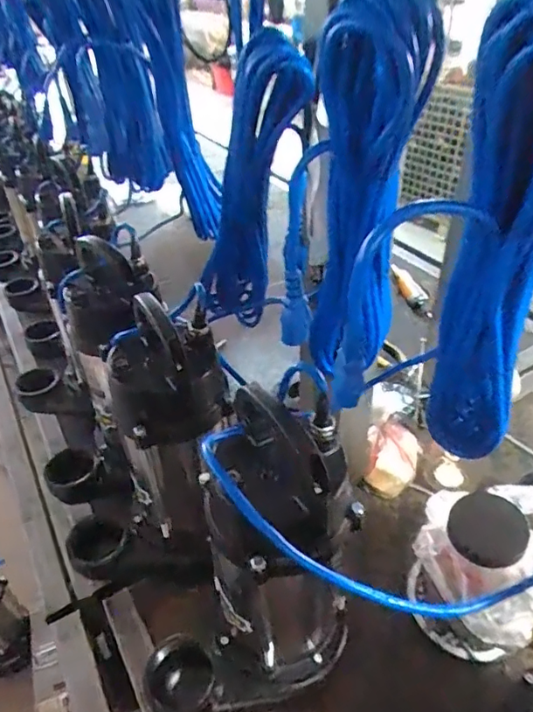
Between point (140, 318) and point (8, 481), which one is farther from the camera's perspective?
point (8, 481)

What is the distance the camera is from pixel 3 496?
6.702 ft

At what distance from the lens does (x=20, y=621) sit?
4.271 feet

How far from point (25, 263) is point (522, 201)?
3.892 feet

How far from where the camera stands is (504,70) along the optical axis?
0.822 ft

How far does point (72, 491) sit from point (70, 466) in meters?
0.040

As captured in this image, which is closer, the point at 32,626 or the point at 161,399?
the point at 161,399

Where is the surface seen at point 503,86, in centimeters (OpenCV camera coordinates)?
(11.6, -13.2, 25.5)

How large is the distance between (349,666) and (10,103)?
4.256 feet

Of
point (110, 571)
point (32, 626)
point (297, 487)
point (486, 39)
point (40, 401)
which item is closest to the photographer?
point (486, 39)

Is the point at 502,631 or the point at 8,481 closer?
the point at 502,631

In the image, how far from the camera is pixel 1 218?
1.382 metres

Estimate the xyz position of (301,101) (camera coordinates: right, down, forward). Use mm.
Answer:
(31, -224, 462)

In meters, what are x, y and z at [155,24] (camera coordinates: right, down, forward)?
(-0.142, -0.425, 0.670)

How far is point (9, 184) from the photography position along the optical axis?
43.84 inches

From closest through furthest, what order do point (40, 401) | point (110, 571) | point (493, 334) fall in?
point (493, 334)
point (110, 571)
point (40, 401)

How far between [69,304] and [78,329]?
1.36 inches

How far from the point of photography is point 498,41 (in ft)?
0.815

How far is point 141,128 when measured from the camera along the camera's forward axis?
2.731ft

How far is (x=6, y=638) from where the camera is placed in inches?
50.56

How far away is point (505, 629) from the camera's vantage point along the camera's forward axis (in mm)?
572

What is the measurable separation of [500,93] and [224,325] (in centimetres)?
86.3

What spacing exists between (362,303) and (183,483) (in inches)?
11.08
